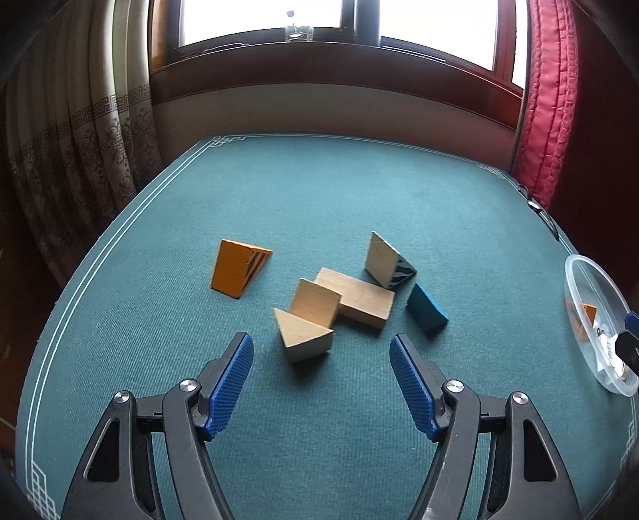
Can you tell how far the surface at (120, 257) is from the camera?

0.207 m.

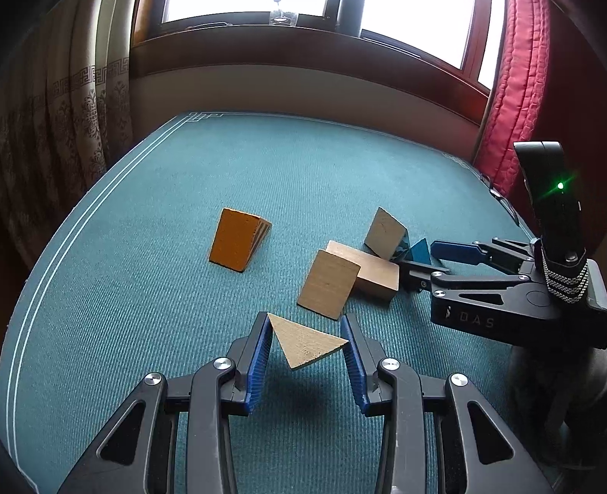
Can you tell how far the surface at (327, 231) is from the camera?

0.212 m.

